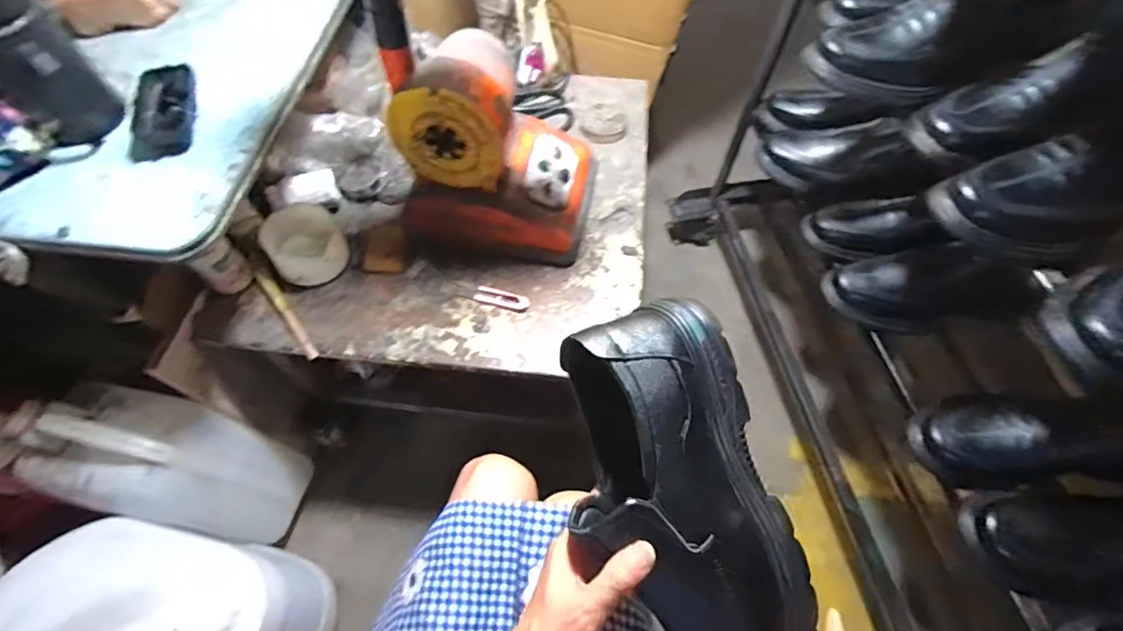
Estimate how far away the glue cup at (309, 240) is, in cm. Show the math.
Endpoints: (281, 209), (329, 283)
Actual size ~ 11.4 cm
Size in pixels = sqrt((329 - 281)**2 + (283 - 209)**2) = 88 px
Focal length ~ 510 px
Depth = focal length * actual size / size in pixels = 510 * 11.4 / 88 = 66.1 cm
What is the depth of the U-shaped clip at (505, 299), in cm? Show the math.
Endpoints: (474, 292), (529, 306)
Actual size ~ 7.3 cm
Size in pixels = sqrt((529 - 474)**2 + (306 - 292)**2) = 57 px
Depth = focal length * actual size / size in pixels = 510 * 7.3 / 57 = 65.3 cm
